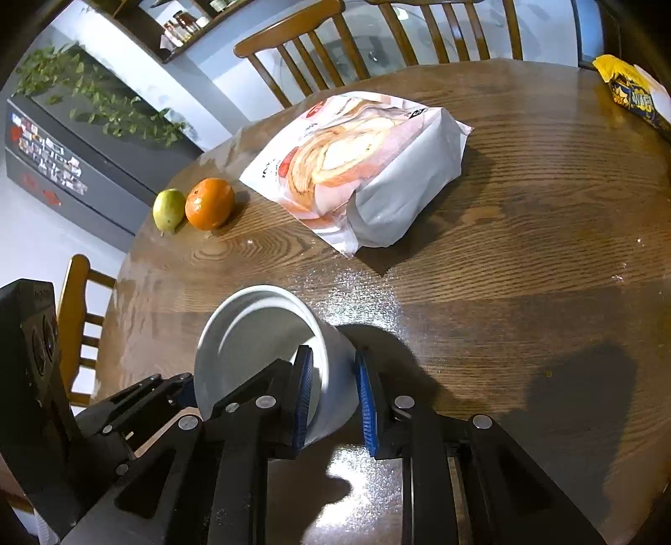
### Estimate the extra distance from the camera to pixel (261, 123) compared with the bowl @ (251, 335). Reply in plain English.
Looks like 21.1cm.

### Compute the depth of pixel (471, 244) in camera coordinates. Reply in plain English.
Roughly 14.7cm.

### Say the depth of pixel (361, 371). Reply in plain English.
About 10.2cm.

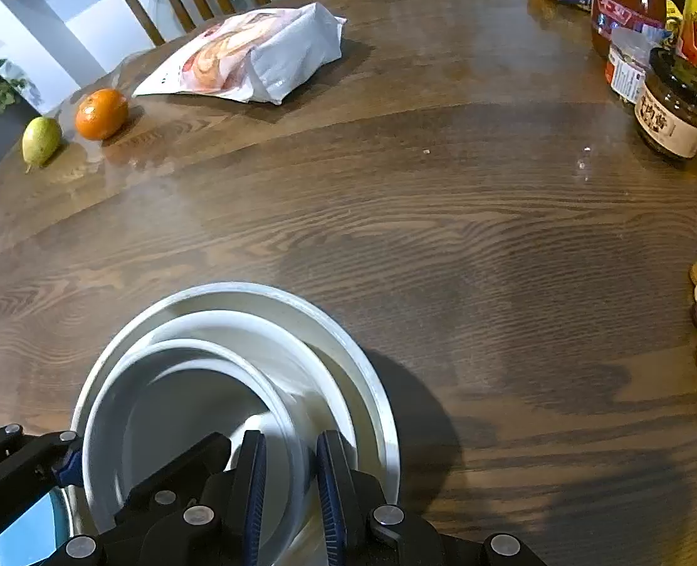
### Estimate the extra distance from the camera to pixel (104, 158) compared with the wide plate @ (356, 365). Reply in plain English.
Looks like 20.7cm.

### Compute the depth of pixel (187, 116) in camera coordinates. Reply in plain English.
Roughly 32.3cm.

### Say the depth of pixel (471, 106). Reply in plain English.
About 25.6cm.

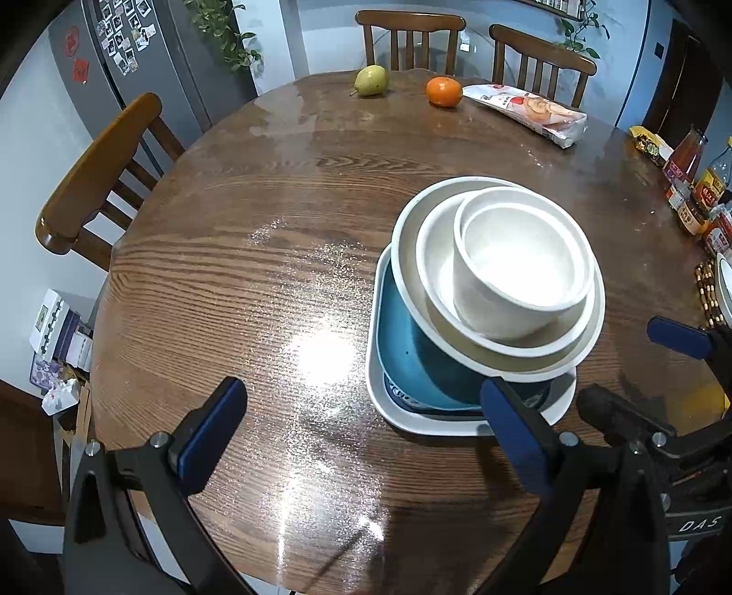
### Estimate the extra distance from the camera to the round wooden table @ (228, 274) compared with the blue patterned square plate @ (402, 348). Reply in plain English.
Looks like 5.5cm.

### Compute the depth of the small white bowl @ (517, 265) in camera coordinates. Reply in plain English.
Roughly 15.6cm.

### Say the depth of the white square plate @ (382, 398). Reply in plain English.
About 15.8cm.

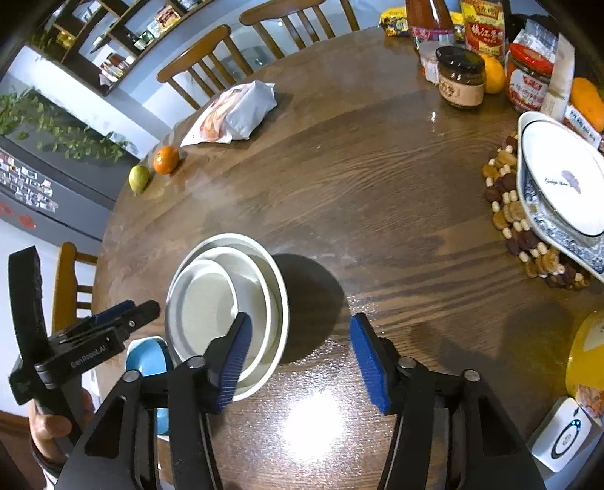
### Estimate the extra distance from the camera to the blue bowl @ (145, 358) compared with pixel (311, 411). Reply in plain English.
Looks like 9.2cm.

### Compute the depth of pixel (455, 173) in camera coordinates. Reply in plain English.
Roughly 17.9cm.

### Say the depth of pixel (222, 182). Reply in plain English.
About 31.7cm.

